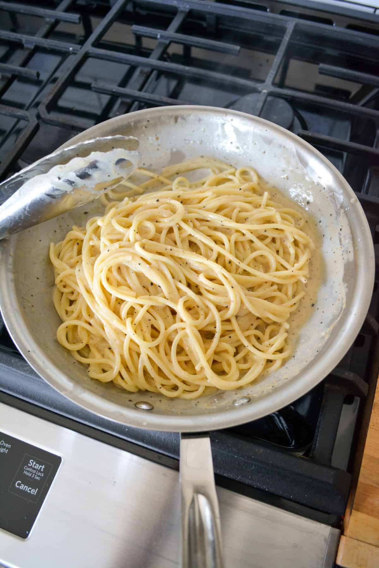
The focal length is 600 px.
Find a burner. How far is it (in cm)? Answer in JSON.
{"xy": [268, 110], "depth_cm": 60.3}
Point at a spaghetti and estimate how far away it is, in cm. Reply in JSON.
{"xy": [182, 283], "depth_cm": 50.3}
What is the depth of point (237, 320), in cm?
50.5
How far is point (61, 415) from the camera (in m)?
0.45
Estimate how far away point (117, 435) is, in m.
0.44
